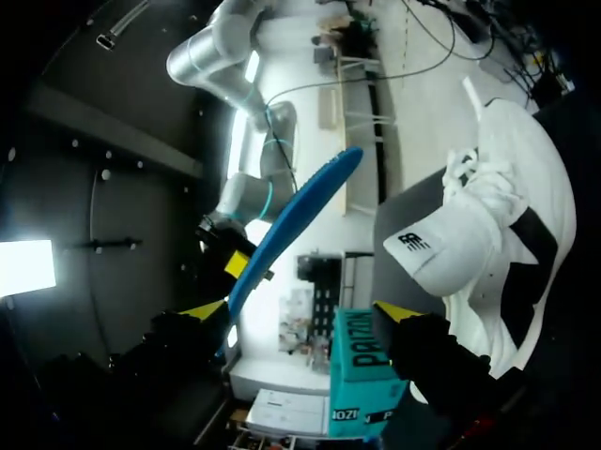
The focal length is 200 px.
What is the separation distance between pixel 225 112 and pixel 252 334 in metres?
4.173

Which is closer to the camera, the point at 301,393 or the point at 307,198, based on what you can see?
the point at 307,198

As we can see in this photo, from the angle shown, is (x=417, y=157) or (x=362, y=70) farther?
(x=362, y=70)

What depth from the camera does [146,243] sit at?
6.710 ft

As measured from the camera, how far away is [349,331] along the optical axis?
53.0 centimetres

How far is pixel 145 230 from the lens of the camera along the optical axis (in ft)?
6.598

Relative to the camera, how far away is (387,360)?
366 mm

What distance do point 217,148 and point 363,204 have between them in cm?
265.5

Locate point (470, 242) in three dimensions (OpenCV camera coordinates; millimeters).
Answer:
(109, 8, 94)

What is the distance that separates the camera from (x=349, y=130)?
265.7 cm

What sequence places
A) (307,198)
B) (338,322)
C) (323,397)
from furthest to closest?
(323,397) > (338,322) > (307,198)

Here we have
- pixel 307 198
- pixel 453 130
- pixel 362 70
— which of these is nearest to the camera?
pixel 307 198

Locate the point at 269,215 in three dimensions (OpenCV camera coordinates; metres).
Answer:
(-0.069, -0.032, 0.424)

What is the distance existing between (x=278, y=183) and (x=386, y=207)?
420 millimetres

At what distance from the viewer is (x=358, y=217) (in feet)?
9.777

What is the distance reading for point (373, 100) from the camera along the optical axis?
9.685ft

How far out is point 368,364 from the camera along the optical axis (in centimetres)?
36.3

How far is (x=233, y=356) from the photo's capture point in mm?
3137

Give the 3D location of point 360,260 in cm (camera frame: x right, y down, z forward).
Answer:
(91.2, 46.8, 296.0)

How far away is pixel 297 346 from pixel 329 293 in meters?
1.360

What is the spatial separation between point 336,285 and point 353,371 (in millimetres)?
2437

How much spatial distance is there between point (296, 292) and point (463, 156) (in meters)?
3.031

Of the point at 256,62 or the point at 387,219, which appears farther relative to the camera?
the point at 256,62
